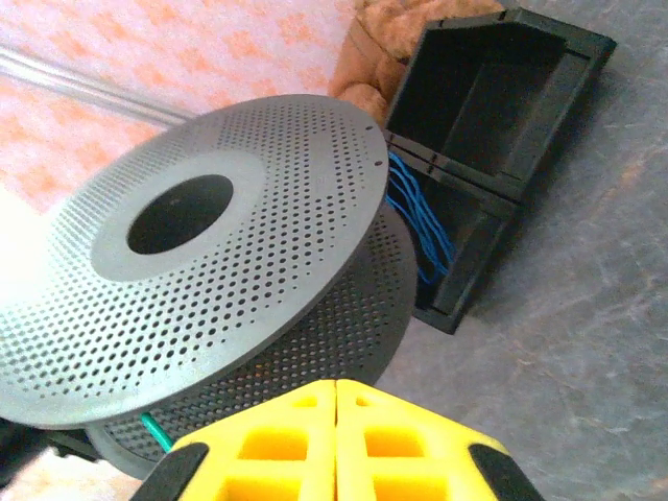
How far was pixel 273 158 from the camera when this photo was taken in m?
0.19

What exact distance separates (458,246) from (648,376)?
0.619 feet

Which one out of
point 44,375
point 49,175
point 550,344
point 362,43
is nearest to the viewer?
point 44,375

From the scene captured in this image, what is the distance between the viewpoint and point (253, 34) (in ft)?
2.00

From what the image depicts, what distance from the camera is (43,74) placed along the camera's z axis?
27.13 inches

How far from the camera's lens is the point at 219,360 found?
0.12m

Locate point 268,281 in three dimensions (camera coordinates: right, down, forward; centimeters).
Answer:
(-2.3, 1.1, 13.4)

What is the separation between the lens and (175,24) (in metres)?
0.60

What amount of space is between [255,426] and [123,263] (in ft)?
0.42

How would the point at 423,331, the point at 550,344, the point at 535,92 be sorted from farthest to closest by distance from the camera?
the point at 423,331
the point at 535,92
the point at 550,344

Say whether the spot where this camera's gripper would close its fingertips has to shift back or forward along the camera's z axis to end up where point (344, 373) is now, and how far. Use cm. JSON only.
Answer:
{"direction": "forward", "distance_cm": 8.5}

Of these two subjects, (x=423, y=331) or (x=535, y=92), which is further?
(x=423, y=331)

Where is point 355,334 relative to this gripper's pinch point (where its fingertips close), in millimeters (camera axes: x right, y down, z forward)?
(8, 5, 95)

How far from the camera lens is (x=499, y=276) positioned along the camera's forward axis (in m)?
0.35

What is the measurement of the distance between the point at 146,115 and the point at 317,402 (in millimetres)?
810

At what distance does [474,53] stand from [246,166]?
32.8 centimetres

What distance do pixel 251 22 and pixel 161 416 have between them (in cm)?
57.6

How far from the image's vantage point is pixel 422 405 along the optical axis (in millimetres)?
393

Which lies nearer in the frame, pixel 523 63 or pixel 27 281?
pixel 27 281

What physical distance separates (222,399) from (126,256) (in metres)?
0.08

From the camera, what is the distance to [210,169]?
0.20 m

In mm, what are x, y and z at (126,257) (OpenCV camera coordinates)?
(-90, 4, 173)

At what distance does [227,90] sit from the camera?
28.43 inches

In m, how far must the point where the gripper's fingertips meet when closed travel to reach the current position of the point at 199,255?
0.09

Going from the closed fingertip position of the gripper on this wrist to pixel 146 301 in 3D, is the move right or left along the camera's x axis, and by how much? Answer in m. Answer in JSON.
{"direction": "left", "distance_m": 0.070}

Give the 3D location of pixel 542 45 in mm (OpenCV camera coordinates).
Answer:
(154, -152, 305)

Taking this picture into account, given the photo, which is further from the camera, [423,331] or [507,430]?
[423,331]
